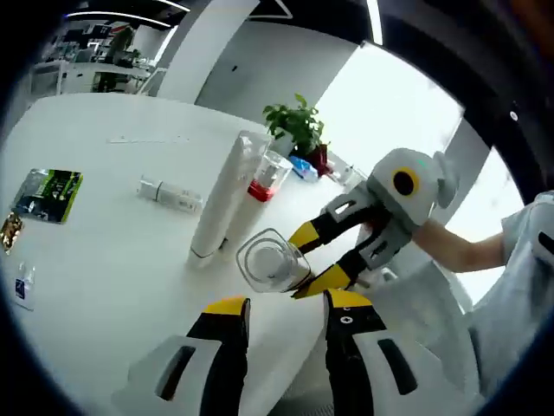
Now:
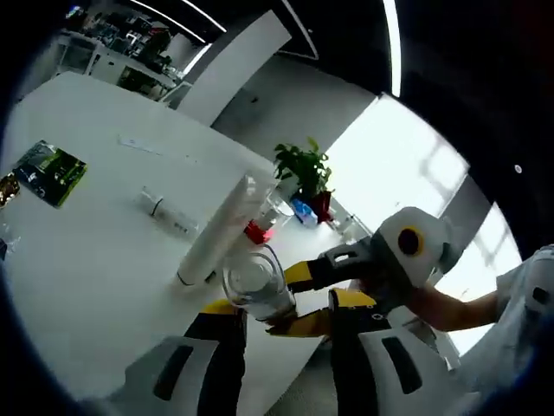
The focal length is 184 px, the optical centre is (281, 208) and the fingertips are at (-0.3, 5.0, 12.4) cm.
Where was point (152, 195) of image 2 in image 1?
[152, 181]
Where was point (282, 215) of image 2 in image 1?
[281, 169]
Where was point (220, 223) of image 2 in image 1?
[223, 187]
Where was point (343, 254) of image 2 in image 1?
[343, 204]
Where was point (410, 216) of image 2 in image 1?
[401, 157]
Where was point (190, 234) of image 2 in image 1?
[196, 208]
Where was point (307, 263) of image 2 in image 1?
[311, 222]
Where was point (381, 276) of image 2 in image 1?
[385, 216]
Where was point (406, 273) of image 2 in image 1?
[406, 212]
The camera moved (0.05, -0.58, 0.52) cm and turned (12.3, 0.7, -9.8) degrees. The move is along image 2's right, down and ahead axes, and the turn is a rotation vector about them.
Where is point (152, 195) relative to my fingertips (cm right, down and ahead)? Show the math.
Match in image 1: (152, 181)
Lens distortion: too large to triangulate
Depth by eye: about 25.1 cm
Right of the camera: about -21.4 cm
Down from the camera: about -2.2 cm
From the fingertips = (right, down, depth) - fingertips = (-21.4, -2.2, 25.1) - (-0.3, 5.0, 12.4) = (-21.1, -7.2, 12.7) cm
Between the fingers? no
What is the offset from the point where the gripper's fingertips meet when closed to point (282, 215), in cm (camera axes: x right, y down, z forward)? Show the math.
Match in image 1: (281, 169)
Lens distortion: small
With the camera's turn undone = (281, 169) rotated by (-12.3, -0.7, 9.8) degrees = (282, 209)
Disparity in y = 209 - 215 = -6 px, too small to triangulate
Depth by eye: about 20.5 cm
Right of the camera = (x - centre x) * depth / focal length = (282 - 281) * 20.5 / 184 = 0.1 cm
Down from the camera = (y - centre y) * depth / focal length = (215 - 208) * 20.5 / 184 = 0.8 cm
From the fingertips = (right, down, depth) - fingertips = (0.1, 0.8, 20.5) - (-0.3, 5.0, 12.4) = (0.4, -4.2, 8.1) cm
Between the fingers? no
